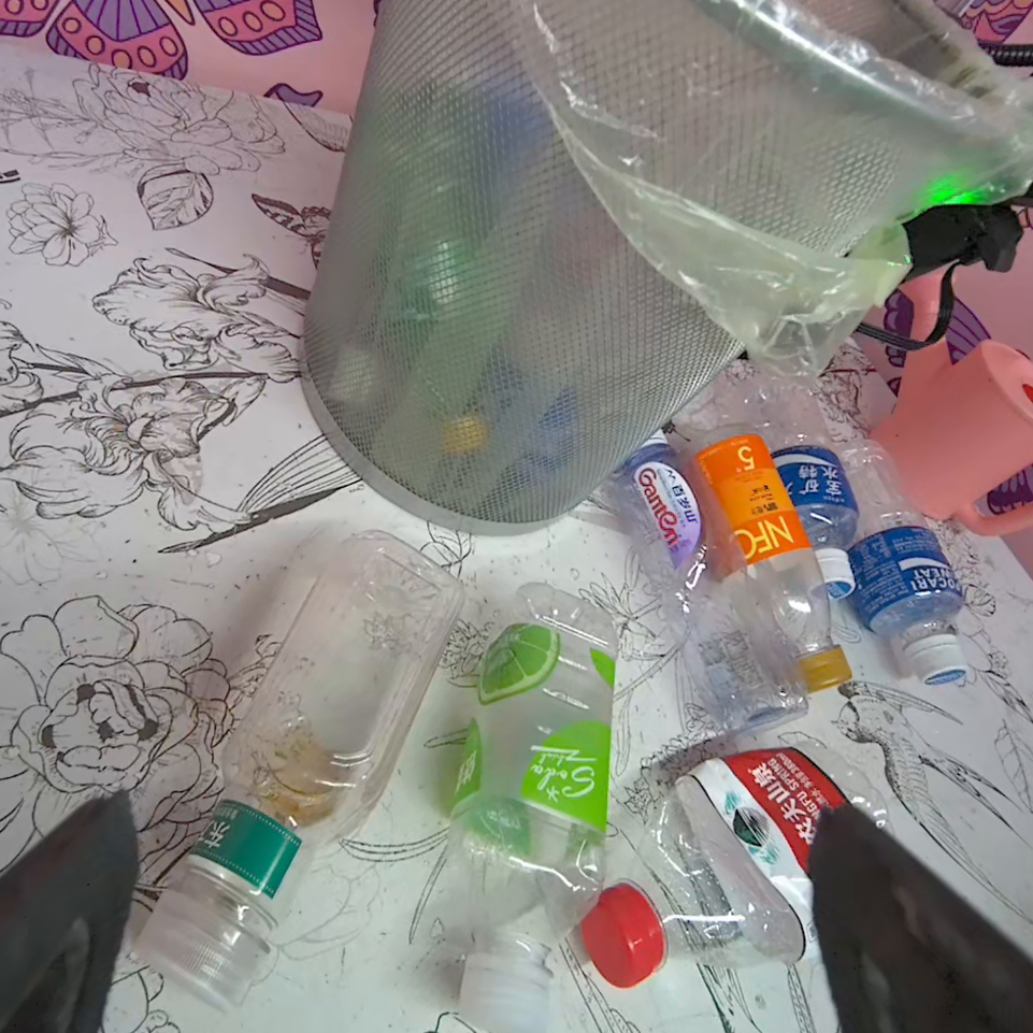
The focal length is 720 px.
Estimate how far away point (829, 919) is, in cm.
9.3
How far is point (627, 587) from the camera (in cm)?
44.8
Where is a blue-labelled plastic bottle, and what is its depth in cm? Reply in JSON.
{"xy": [908, 592], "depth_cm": 47.5}
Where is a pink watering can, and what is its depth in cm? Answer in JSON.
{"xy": [987, 417], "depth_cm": 57.6}
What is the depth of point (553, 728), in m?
0.308
